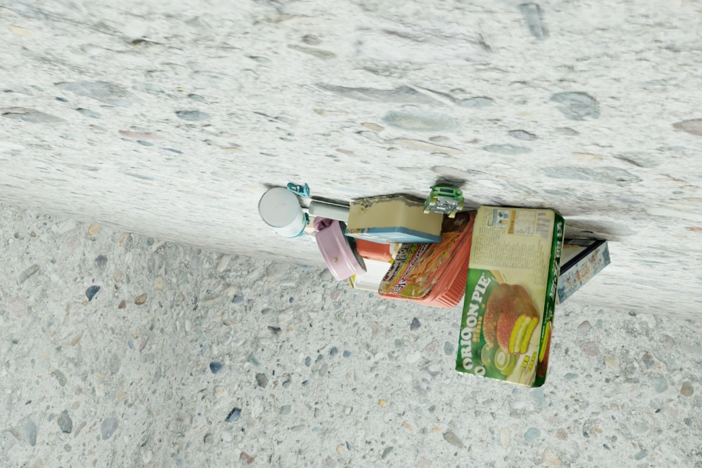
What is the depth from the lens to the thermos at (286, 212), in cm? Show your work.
Edges: (261, 196), (303, 232)
Physical span across the view ≈ 9.9 cm
Apparent span = √((303 - 261)² + (232 - 196)²) = 55 px
Focal length ≈ 620 px
Depth = focal length · physical span / apparent span = 620 · 9.9 / 55 = 111.6 cm
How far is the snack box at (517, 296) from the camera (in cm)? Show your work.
Edges: (519, 207), (499, 379)
Physical span across the view ≈ 24.1 cm
Apparent span = √((519 - 499)² + (379 - 207)²) = 173 px
Depth = focal length · physical span / apparent span = 620 · 24.1 / 173 = 86.4 cm
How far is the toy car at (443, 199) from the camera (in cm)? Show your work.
Edges: (424, 202), (463, 202)
Physical span across the view ≈ 5.0 cm
Apparent span = 463 - 424 = 39 px
Depth = focal length · physical span / apparent span = 620 · 5.0 / 39 = 79.5 cm
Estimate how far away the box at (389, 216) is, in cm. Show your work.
Edges: (348, 216), (442, 221)
Physical span across the view ≈ 14.7 cm
Apparent span = √((442 - 348)² + (221 - 216)²) = 94 px
Depth = focal length · physical span / apparent span = 620 · 14.7 / 94 = 97.0 cm
